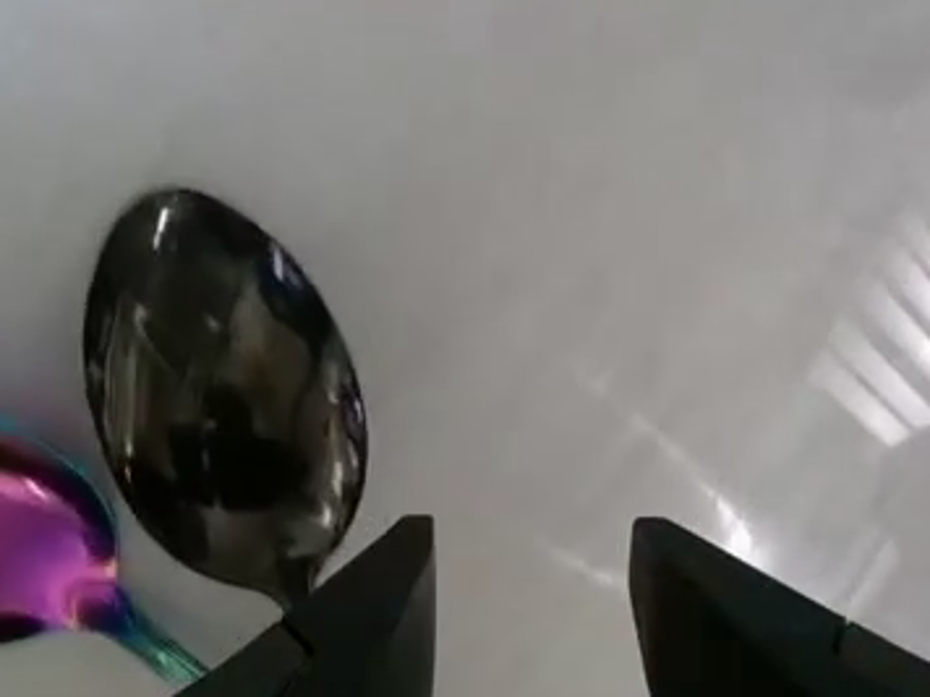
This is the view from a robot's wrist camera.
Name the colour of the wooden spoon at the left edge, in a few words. It's shiny and metallic-looking, not wooden; mostly purple-pink.
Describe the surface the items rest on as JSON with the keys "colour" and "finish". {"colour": "light grey", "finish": "glossy"}
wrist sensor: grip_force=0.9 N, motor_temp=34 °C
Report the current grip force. 0.9 N
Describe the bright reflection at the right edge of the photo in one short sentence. It is a set of pale, parallel slanted stripes.
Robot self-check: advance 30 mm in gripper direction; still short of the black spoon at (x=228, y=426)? yes
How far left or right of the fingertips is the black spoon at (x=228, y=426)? left 55 mm
